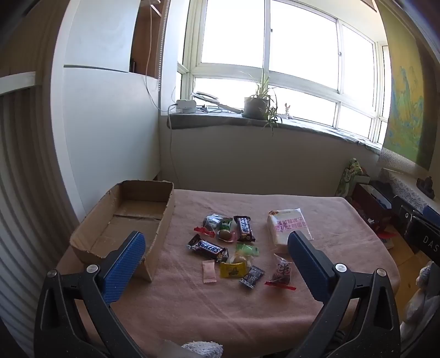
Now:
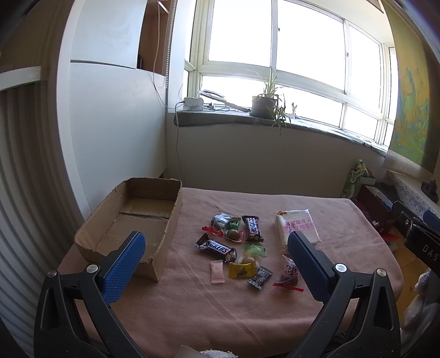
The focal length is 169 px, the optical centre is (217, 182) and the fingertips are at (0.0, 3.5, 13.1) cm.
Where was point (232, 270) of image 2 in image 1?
[223, 269]
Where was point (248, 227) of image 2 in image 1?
[240, 227]
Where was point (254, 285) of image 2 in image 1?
[246, 285]
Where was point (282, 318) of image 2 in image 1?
[275, 317]
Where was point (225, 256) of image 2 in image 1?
[216, 256]
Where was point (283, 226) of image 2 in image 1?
[275, 225]
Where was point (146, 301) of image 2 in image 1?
[140, 301]
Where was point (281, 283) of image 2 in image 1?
[273, 282]
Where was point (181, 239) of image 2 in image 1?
[173, 239]
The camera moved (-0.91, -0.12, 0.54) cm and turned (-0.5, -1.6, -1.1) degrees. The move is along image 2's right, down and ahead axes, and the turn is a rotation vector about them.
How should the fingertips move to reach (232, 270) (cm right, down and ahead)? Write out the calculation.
Match in image 1: (223, 269)
Lens distortion: too large to triangulate
Estimated depth ≈ 25.9 cm
Right of the camera ≈ 2.6 cm
Down from the camera ≈ 14.9 cm
From the fingertips = (right, down, depth) - fingertips = (2.6, 14.9, 25.9) - (0.0, 3.5, 13.1) = (2.6, 11.4, 12.8) cm
Between the fingers? no
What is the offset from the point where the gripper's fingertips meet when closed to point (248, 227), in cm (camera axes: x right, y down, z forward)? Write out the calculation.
Match in image 1: (240, 227)
Lens distortion: small
Corrected for the turn = (240, 227) rotated by (0.5, 1.6, 1.1) degrees = (244, 226)
Shift in x = 244 - 248 = -4 px, too small to triangulate
Estimated depth ≈ 35.2 cm
Right of the camera ≈ 6.8 cm
Down from the camera ≈ 9.7 cm
From the fingertips = (right, down, depth) - fingertips = (6.8, 9.7, 35.2) - (0.0, 3.5, 13.1) = (6.8, 6.2, 22.1) cm
Between the fingers? no
